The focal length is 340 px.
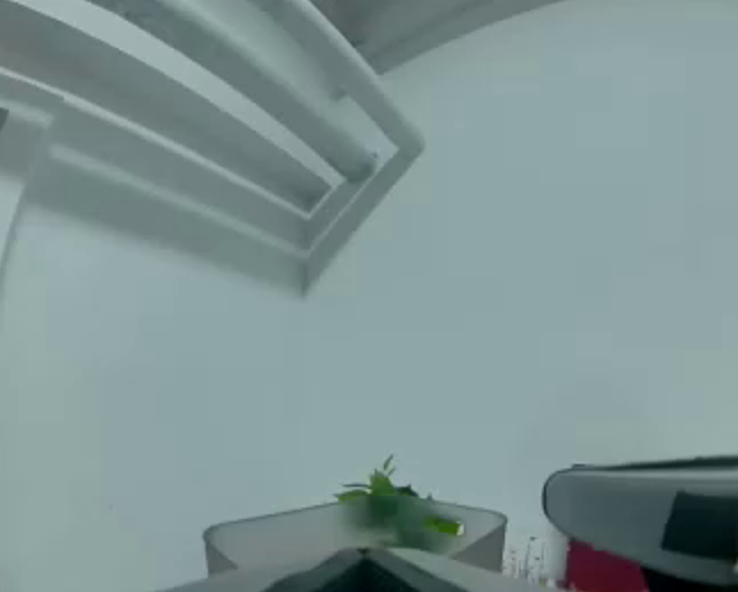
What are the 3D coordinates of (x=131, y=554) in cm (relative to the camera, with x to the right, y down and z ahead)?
(-56.5, 56.9, 55.1)

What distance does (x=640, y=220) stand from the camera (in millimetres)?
717

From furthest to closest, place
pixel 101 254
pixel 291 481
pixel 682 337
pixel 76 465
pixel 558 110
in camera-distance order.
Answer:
pixel 291 481 > pixel 558 110 > pixel 101 254 > pixel 682 337 > pixel 76 465

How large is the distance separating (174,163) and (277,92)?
38.4cm

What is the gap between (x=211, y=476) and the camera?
809mm

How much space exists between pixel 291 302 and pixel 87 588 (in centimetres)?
106.3

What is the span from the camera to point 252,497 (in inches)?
35.11

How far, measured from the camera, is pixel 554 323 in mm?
766

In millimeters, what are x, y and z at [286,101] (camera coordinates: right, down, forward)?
(-230, -570, 968)

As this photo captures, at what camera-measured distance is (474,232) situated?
0.949m

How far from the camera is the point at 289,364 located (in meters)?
1.191

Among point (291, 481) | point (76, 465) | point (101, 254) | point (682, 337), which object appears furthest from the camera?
point (291, 481)

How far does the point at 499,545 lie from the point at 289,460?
2.839 ft

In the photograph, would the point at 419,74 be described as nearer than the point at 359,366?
No

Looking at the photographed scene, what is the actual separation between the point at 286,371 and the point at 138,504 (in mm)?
649

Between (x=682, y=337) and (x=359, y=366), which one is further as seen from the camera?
(x=359, y=366)

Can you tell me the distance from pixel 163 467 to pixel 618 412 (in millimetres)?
1090

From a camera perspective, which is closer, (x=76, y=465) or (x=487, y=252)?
(x=76, y=465)

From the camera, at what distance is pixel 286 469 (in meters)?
1.039

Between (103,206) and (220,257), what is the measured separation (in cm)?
38.0

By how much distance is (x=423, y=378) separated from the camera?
2.965ft

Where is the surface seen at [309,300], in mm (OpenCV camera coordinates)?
(-209, 13, 1216)

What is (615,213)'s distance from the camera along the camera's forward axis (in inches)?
29.75
